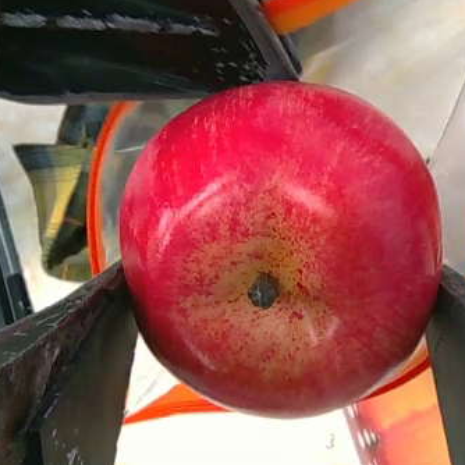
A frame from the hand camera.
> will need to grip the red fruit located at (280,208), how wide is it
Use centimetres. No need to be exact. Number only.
7
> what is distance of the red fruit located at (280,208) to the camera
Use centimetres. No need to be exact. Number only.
11
